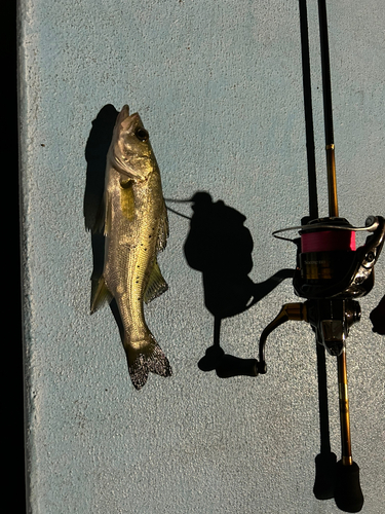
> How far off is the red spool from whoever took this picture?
about 57.3cm
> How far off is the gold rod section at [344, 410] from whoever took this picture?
about 60.9cm
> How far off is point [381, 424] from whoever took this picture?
about 68.1cm
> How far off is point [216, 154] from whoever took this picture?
about 63.2cm
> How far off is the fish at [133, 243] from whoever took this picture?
about 56.3cm
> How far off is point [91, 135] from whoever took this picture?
about 58.0cm
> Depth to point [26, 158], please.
about 56.2cm
